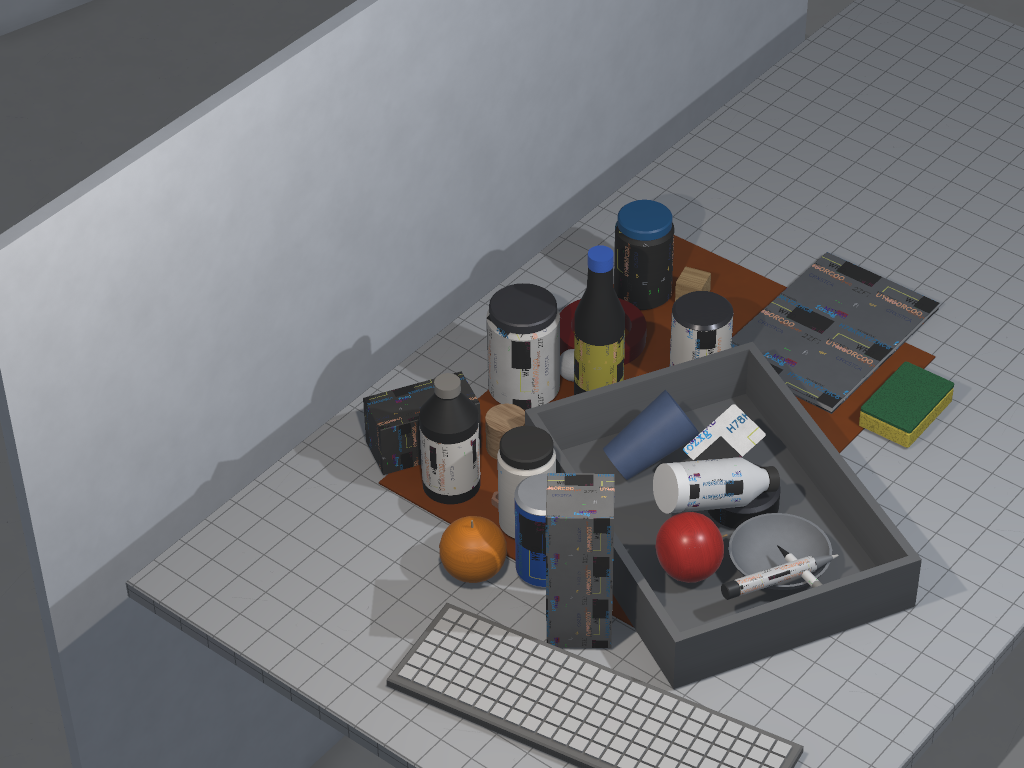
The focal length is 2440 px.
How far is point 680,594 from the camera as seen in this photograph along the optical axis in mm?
2737

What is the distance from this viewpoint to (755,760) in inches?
100.21

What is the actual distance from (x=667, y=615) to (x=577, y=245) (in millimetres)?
743

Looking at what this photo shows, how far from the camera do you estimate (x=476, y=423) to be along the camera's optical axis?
2.798 m

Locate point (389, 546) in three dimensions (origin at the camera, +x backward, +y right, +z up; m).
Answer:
(-2.807, -0.141, -0.187)

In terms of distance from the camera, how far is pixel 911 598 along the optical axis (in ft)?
8.892

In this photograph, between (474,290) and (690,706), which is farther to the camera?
(474,290)

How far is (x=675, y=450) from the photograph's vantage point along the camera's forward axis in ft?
9.554

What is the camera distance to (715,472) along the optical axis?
2.732 metres

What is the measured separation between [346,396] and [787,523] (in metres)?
0.720

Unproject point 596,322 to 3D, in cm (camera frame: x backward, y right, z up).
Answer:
(-286.6, 9.9, 7.2)

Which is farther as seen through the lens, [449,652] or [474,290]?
[474,290]

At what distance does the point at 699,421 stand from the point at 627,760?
543 mm

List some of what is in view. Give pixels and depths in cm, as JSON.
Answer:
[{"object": "jar", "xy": [523, 345], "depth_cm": 289.8}, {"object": "card", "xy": [725, 437], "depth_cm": 284.3}]

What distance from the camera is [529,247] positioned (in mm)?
3471

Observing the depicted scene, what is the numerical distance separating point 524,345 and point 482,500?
193mm

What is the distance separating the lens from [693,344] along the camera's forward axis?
2.934m

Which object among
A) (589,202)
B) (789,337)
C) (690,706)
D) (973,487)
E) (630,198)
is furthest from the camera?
(589,202)
